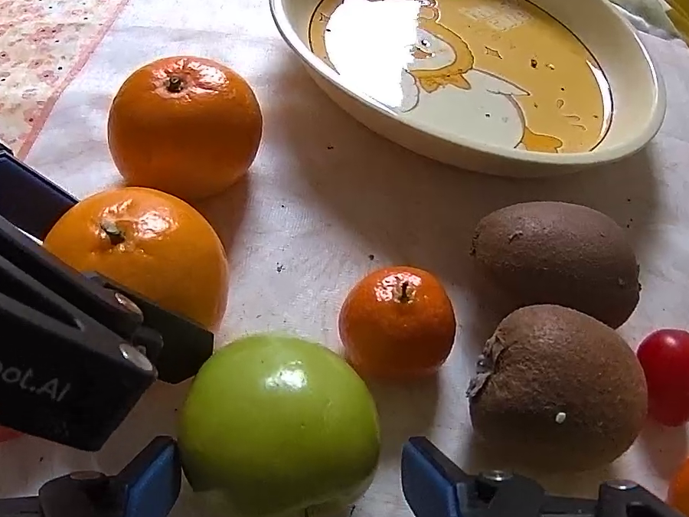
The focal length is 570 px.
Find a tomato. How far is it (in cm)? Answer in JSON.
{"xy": [671, 355], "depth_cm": 17.1}
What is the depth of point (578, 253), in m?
0.174
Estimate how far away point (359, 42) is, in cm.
26.0
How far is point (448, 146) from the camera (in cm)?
19.8
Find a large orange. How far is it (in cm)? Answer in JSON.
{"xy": [140, 237], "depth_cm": 15.8}
